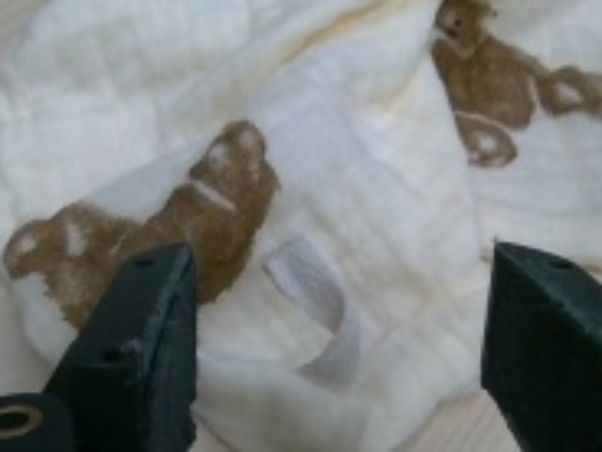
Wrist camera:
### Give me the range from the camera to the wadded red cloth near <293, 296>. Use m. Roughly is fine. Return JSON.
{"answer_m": null}

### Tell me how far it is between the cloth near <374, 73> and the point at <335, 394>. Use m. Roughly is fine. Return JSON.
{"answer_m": 0.09}

